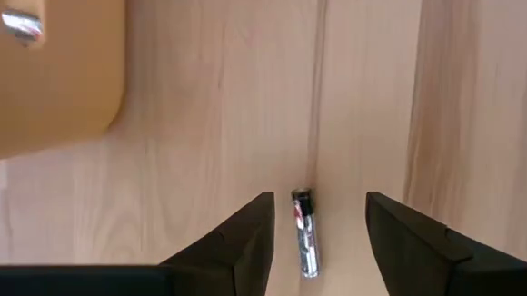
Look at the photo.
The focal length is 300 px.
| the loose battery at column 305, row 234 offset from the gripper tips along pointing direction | 3.1 centimeters |
